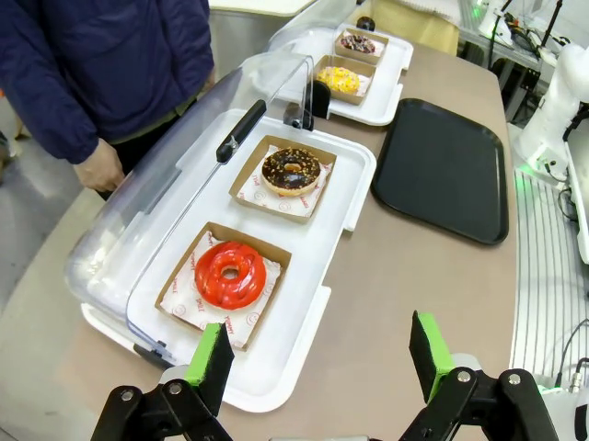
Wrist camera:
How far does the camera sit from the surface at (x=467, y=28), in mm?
1237
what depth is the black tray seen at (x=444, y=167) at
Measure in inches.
23.5
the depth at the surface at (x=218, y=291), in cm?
39.5
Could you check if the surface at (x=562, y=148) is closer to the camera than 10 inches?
No.
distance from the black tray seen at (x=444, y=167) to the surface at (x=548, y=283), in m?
0.392
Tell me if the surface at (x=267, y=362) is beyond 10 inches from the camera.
Yes.
